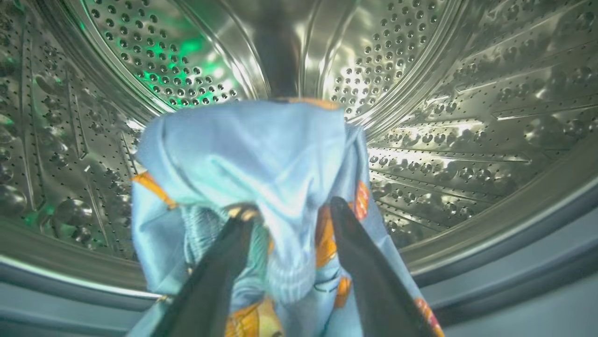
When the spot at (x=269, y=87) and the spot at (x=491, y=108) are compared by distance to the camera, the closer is the spot at (x=491, y=108).
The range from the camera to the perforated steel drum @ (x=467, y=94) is 11 in.
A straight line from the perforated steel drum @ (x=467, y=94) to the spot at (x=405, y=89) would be 4 in long.
